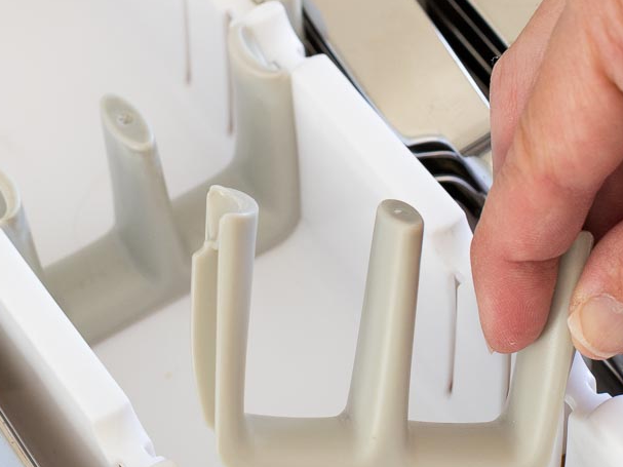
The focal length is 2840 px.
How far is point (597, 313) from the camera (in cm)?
52.4
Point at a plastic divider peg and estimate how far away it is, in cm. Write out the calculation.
Position in the image: (375, 376)
Endpoints: (193, 324), (559, 428)
Size in the image = √((559 − 193)² + (428 − 324)²) = 380 px
Real size ≈ 7.0 cm
Distance from the camera = focal length × real size ÷ size in the image = 2840 × 7.0 ÷ 380 = 52.3 cm
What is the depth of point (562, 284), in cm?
53.3
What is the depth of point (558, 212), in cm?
52.6
